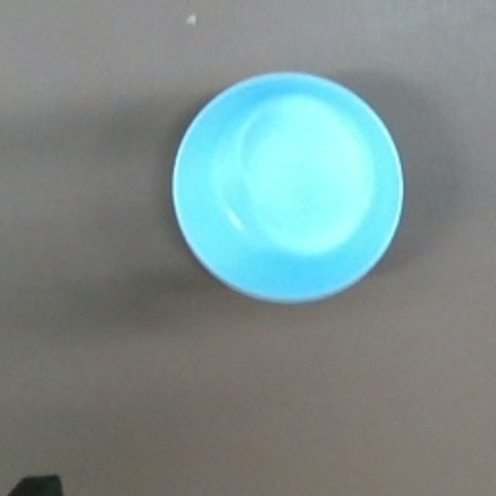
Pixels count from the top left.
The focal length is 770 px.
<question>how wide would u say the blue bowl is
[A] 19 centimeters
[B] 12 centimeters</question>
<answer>B</answer>
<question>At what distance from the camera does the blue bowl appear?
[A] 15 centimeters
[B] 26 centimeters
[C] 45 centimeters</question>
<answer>C</answer>
